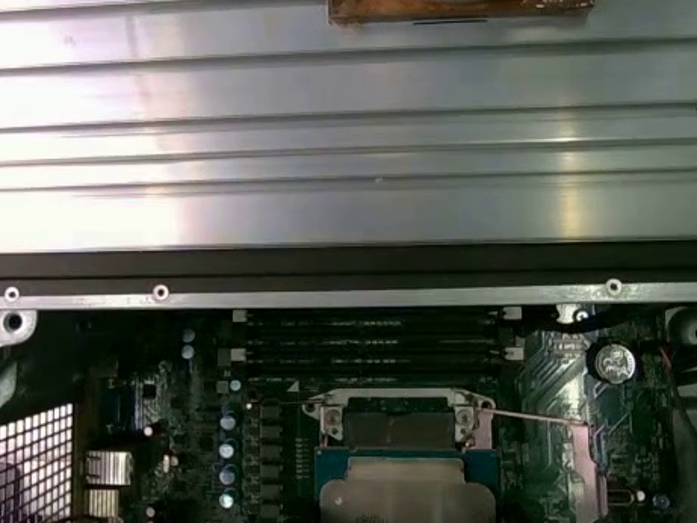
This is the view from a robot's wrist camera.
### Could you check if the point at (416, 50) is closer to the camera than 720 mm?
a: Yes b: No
a: Yes

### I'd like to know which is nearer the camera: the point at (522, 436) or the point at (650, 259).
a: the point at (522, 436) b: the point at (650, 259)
b: the point at (650, 259)

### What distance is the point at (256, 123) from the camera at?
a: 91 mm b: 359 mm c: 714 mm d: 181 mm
b: 359 mm

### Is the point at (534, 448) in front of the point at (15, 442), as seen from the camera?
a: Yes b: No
b: No

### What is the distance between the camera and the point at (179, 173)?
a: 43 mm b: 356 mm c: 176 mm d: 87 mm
b: 356 mm

